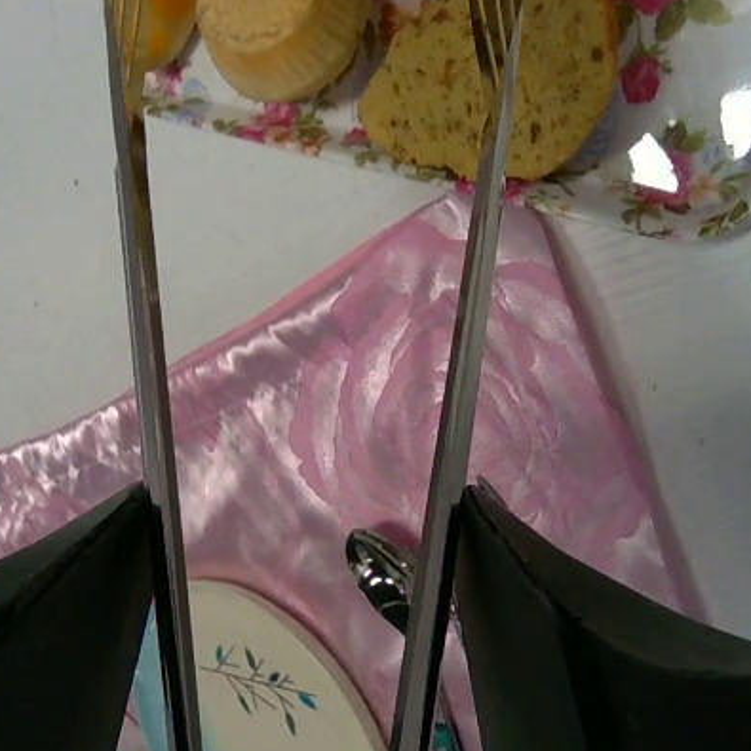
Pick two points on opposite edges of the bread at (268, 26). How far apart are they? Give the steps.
Real size ≈ 6.1 cm
Endpoints: (200, 26), (364, 26)
Size in the image = 364 - 200 = 164 px
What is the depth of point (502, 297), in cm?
25.8
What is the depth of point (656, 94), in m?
0.223
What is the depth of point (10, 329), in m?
0.501
